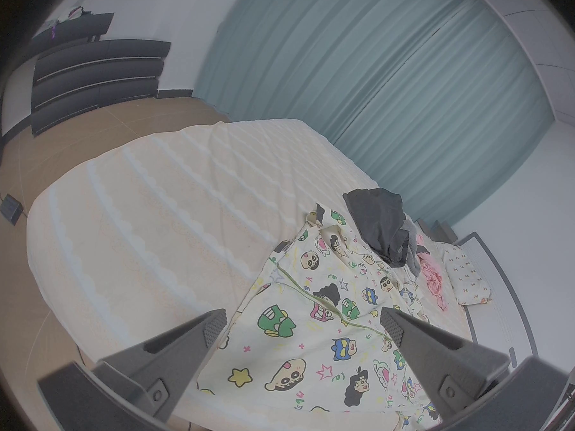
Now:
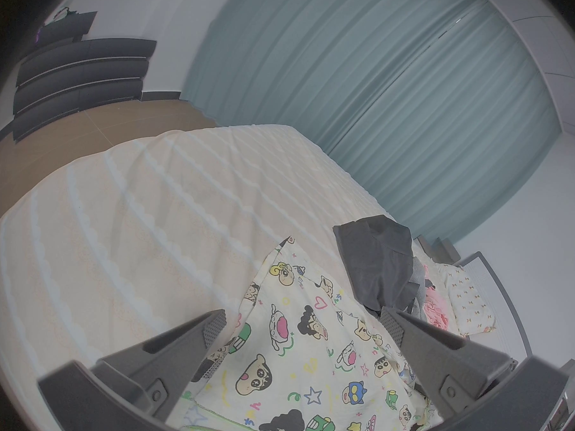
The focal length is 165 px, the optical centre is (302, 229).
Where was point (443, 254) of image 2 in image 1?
[441, 235]
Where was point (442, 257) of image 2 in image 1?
[440, 237]
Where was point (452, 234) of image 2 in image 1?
[449, 217]
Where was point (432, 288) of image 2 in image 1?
[427, 253]
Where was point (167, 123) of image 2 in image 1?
[185, 119]
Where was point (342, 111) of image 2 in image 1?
[345, 106]
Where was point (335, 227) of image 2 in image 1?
[344, 195]
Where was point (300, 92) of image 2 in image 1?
[306, 89]
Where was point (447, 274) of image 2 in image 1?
[444, 251]
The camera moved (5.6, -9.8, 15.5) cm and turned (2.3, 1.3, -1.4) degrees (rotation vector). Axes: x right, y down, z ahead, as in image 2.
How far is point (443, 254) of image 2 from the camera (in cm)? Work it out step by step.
Same point in image 1: (441, 235)
Lens distortion: too large to triangulate
Estimated depth ≈ 139.9 cm
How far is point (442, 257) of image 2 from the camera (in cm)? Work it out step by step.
Same point in image 1: (440, 237)
Lens distortion: too large to triangulate
Estimated depth ≈ 139.7 cm
